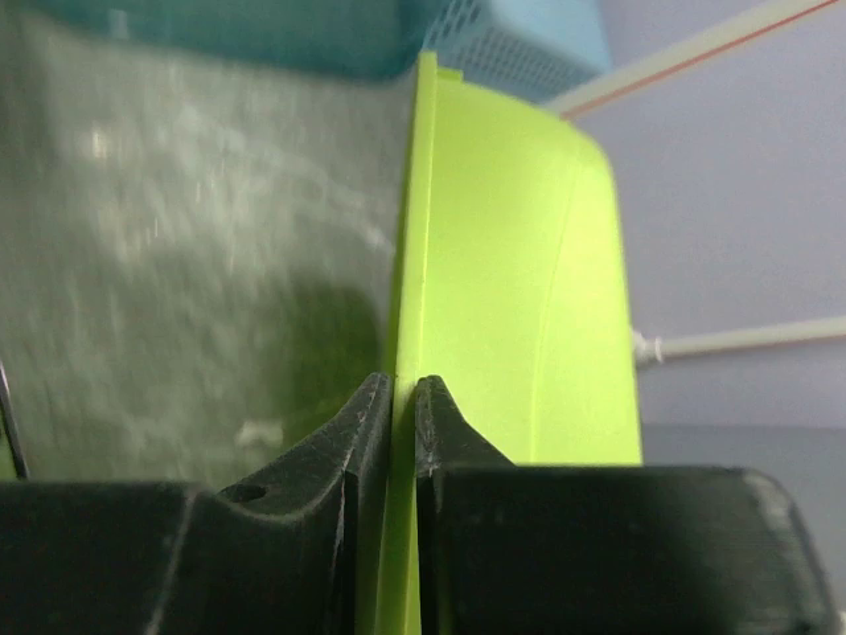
the blue container seen at column 353, row 39 forward offset from the jaw tips along the gripper's axis: 401 mm
lateral gap from the fingertips to the blue container seen at column 353, row 39: left by 58 mm
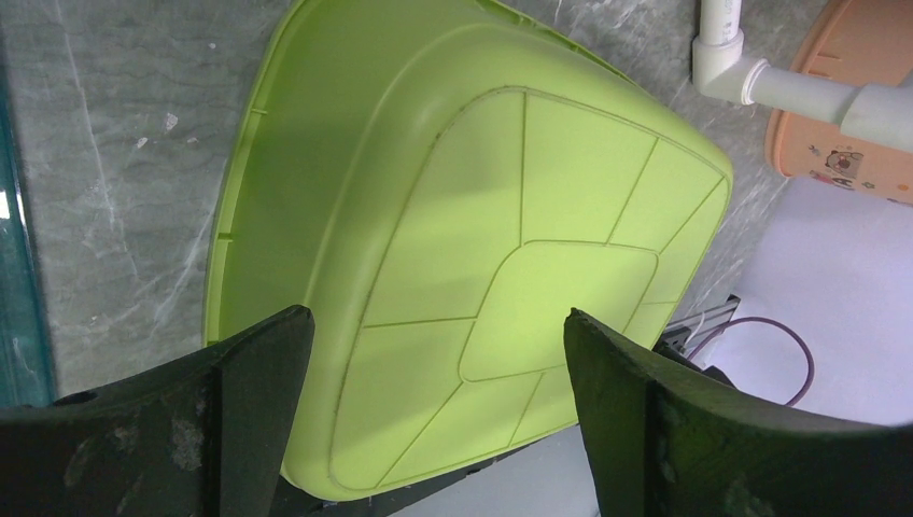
the large container seen at column 474, row 191 forward offset from the jaw tips along the gripper's axis: 55 mm
lateral gap from the fingertips to the large container seen at column 474, row 191: right by 13 mm
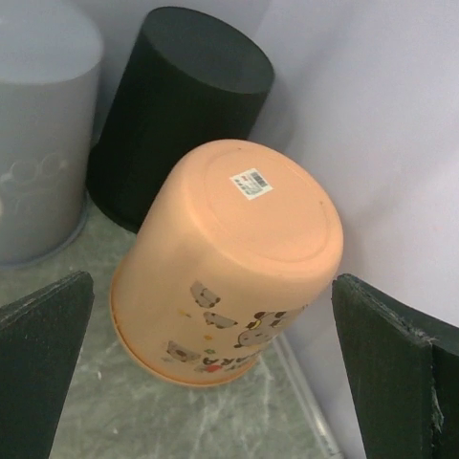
the large container seen at column 230, row 262 forward offset from the jaw tips along the gripper's axis: 136 mm
lateral gap from the fingertips to the large container seen at column 230, row 262: right by 7 mm
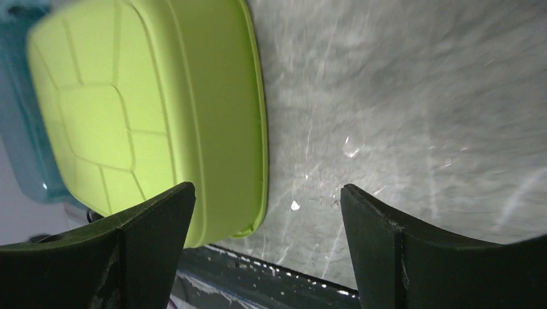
the large container seen at column 145, row 65 forward offset from the jaw tips along the gripper's axis: 104 mm
lateral gap from the fingertips to the large container seen at column 145, row 65: left by 95 mm
